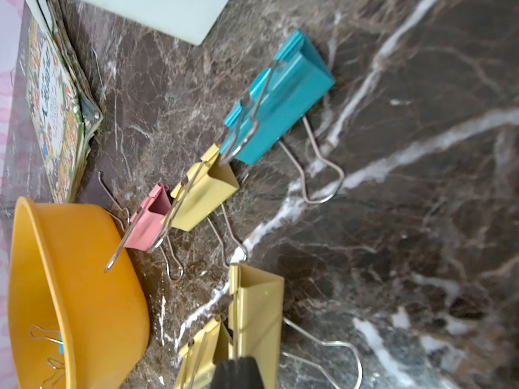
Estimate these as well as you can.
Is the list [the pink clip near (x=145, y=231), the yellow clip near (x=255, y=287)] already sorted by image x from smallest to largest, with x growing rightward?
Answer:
yes
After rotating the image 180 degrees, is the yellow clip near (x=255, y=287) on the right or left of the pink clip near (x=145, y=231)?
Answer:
left
